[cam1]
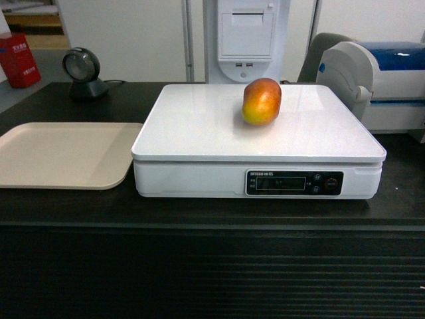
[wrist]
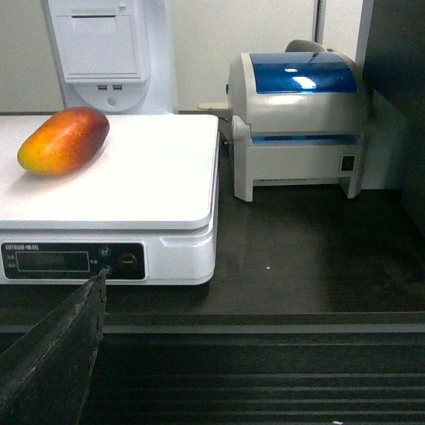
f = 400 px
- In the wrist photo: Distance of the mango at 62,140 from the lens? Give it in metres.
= 0.409
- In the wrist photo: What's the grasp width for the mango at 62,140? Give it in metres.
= 0.060
